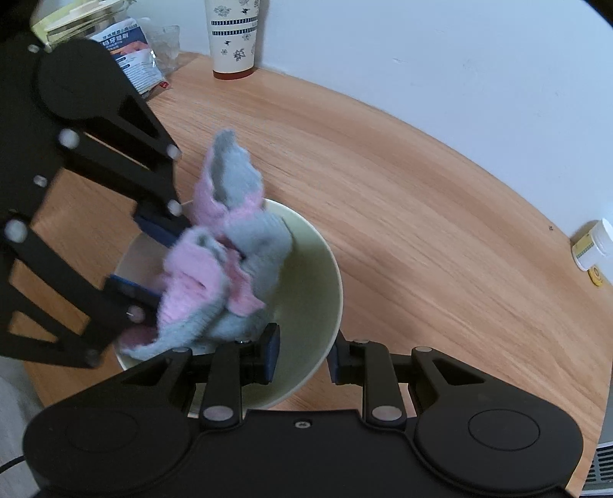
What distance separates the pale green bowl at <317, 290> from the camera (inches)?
5.6in
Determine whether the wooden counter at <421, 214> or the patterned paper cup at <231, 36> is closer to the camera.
the wooden counter
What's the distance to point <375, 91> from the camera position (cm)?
33.1cm
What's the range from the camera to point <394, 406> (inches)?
2.4in
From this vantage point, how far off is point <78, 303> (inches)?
3.2in
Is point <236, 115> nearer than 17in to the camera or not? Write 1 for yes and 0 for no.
1
